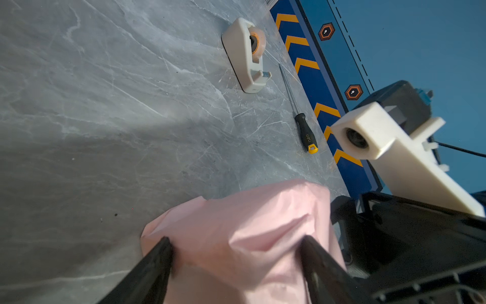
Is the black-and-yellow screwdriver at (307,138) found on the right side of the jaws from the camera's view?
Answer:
Yes
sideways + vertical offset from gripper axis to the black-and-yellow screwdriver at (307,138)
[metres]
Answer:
right by 0.18 and down by 0.08
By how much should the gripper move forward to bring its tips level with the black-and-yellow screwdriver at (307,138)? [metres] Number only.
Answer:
0.31
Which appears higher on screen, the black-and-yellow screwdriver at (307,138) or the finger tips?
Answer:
The black-and-yellow screwdriver at (307,138)
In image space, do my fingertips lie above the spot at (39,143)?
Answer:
No
